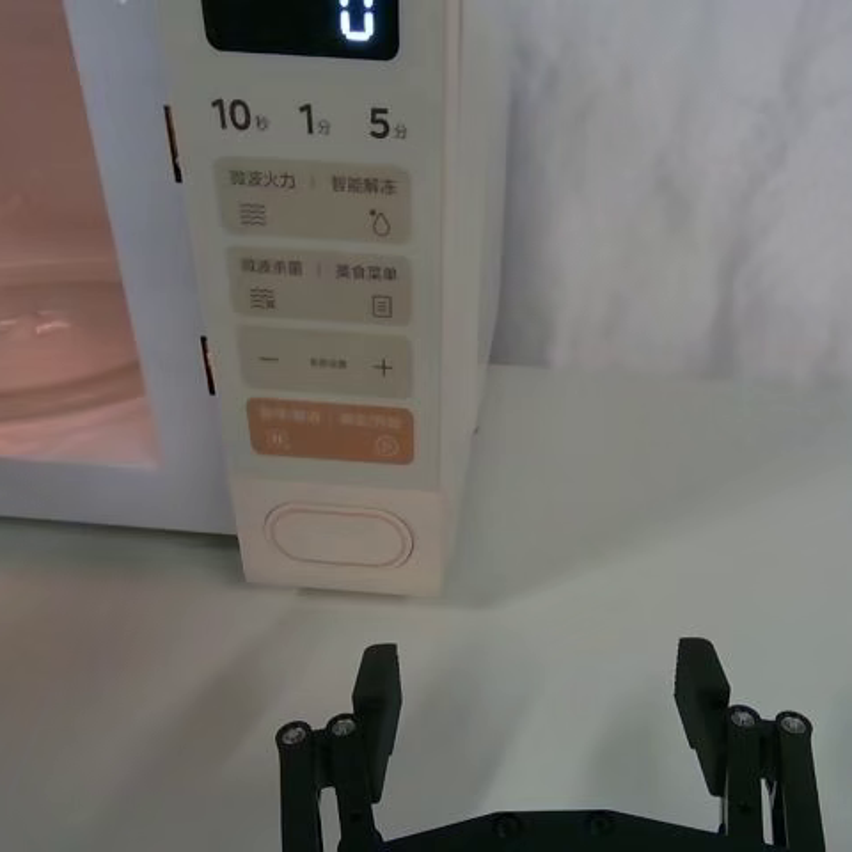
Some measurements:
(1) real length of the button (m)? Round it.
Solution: 0.06 m
